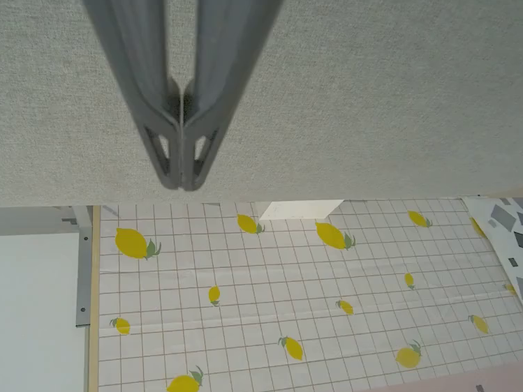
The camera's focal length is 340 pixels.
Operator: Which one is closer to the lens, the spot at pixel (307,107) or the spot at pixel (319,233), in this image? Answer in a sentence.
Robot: The spot at pixel (307,107) is nearer.
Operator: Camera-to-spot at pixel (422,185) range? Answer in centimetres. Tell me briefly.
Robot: Close to 53.8 cm.
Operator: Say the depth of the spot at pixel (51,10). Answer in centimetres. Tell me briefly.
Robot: Roughly 18.5 cm from the viewpoint.
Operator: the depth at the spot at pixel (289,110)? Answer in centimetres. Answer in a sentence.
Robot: Its depth is about 31.3 cm.
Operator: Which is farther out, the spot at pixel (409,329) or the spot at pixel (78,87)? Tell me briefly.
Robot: Farther: the spot at pixel (409,329)
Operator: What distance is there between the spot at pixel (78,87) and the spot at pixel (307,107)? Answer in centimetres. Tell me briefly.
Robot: roughly 18.9 cm
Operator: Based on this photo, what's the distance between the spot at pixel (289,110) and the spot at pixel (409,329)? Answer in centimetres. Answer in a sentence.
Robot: They're about 91.5 cm apart.
